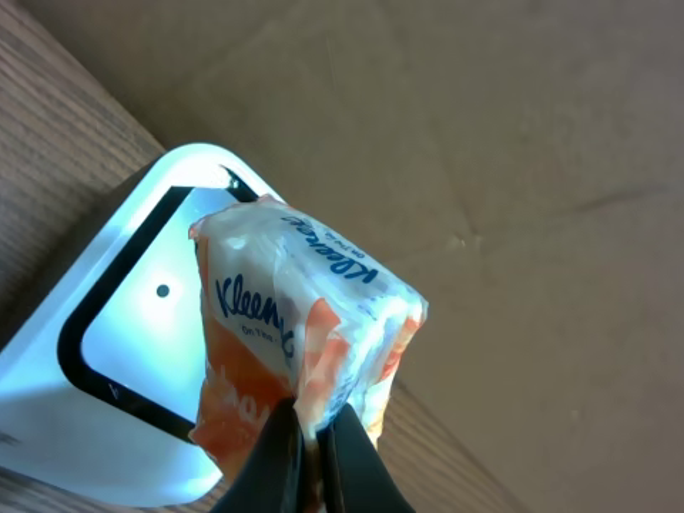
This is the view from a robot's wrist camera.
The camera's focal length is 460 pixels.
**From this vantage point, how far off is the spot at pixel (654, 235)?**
around 0.210 metres

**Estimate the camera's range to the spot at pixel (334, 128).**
around 0.214 metres

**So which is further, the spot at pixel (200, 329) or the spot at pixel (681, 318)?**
the spot at pixel (681, 318)

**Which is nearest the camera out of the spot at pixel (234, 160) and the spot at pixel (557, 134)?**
the spot at pixel (234, 160)

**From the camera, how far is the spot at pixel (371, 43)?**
around 0.180 metres

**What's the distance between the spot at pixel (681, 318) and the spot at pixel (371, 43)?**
around 0.207 metres

